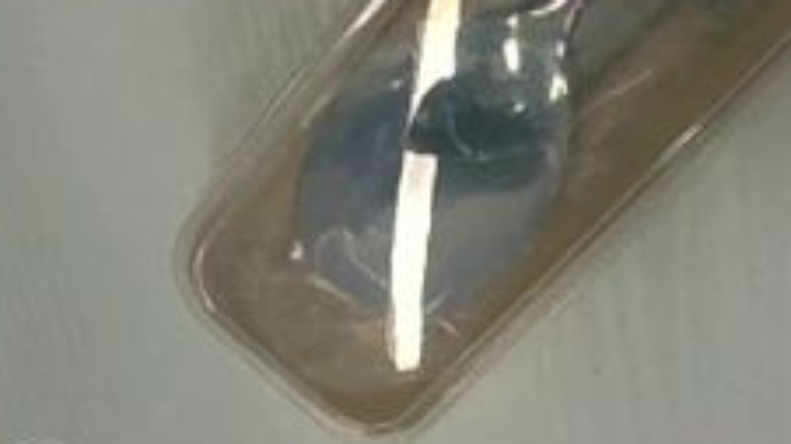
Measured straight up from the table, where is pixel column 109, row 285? About 0.0 cm
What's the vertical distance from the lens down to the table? About 20.6 cm
